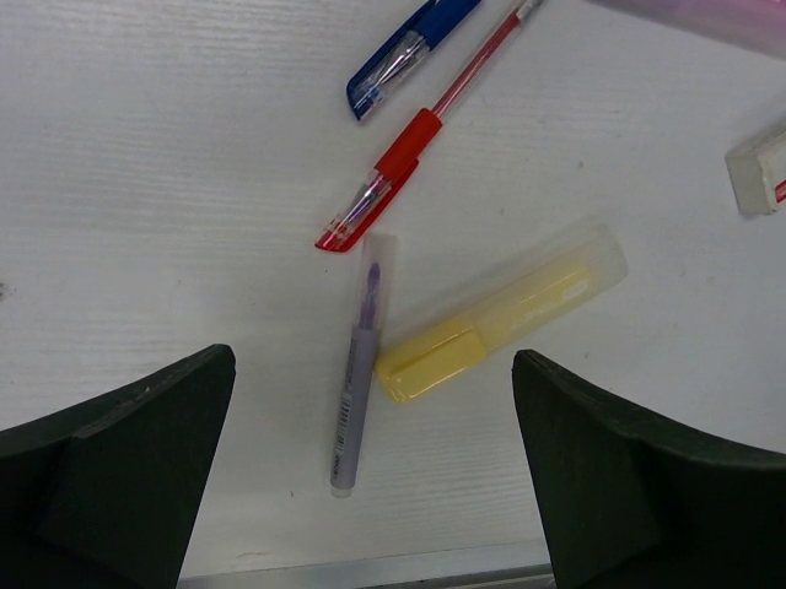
Of the red pen near (391, 172) and the white eraser, how many sit further right in the photo than the white eraser: none or one?
none
If you sort the white eraser and the blue pen near (410, 42) by x ascending, which is at index 0, the blue pen near (410, 42) or the white eraser?
the blue pen
